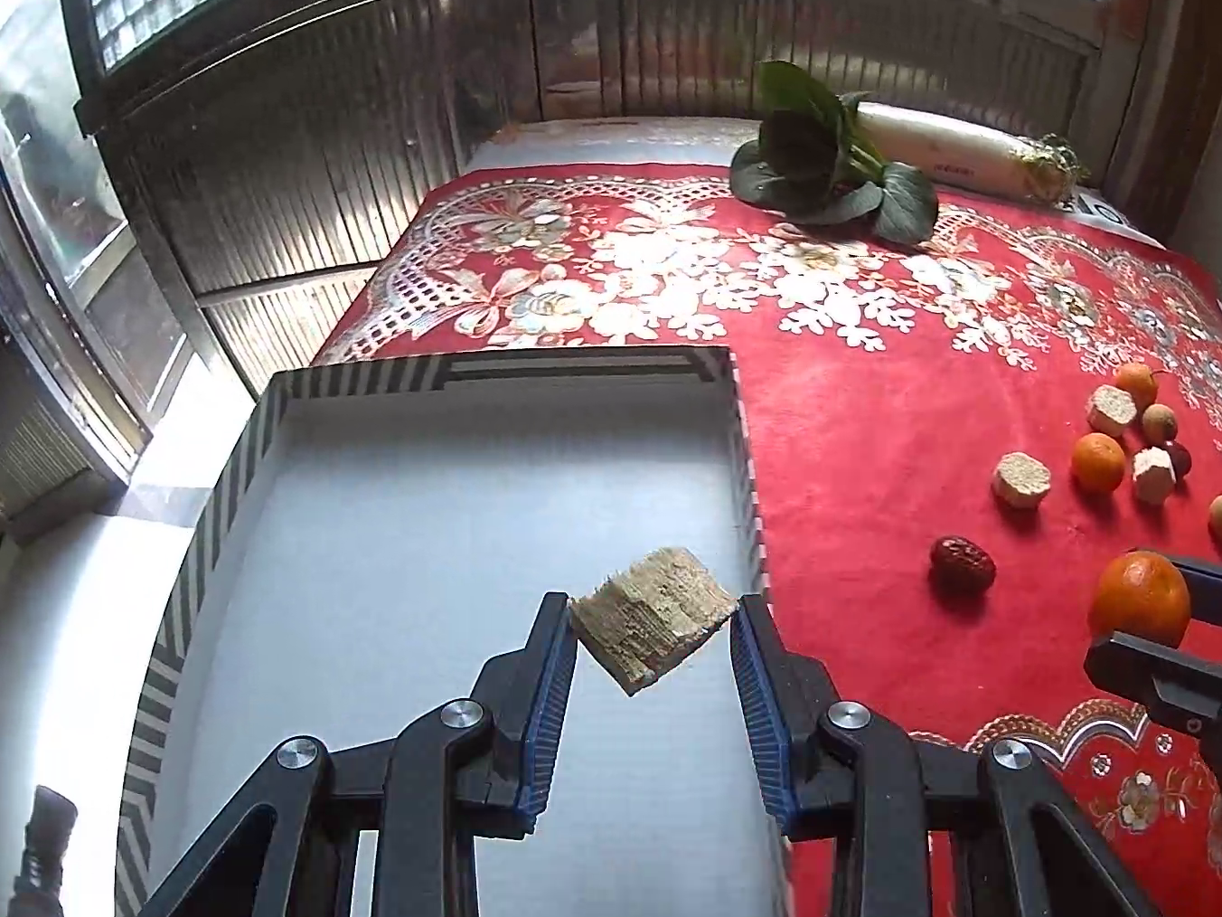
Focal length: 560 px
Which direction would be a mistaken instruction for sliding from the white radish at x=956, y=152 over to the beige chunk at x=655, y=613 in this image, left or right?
right
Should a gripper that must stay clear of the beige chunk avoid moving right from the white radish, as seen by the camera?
no
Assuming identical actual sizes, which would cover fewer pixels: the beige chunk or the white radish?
the white radish
